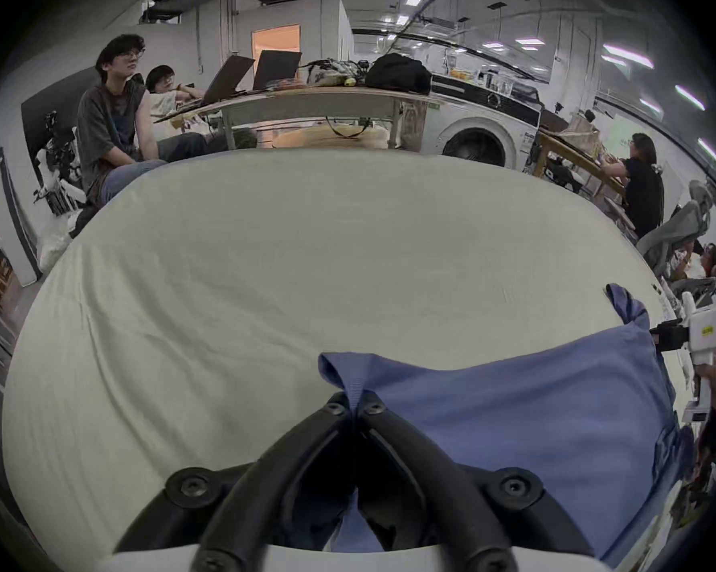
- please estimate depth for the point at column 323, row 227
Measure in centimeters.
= 29.3
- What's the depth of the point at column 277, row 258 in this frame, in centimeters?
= 24.9
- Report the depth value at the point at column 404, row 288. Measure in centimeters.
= 23.1
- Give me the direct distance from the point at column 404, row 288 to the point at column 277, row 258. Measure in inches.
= 5.7
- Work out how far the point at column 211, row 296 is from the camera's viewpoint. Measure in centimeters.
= 20.6
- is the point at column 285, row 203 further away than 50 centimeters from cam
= no
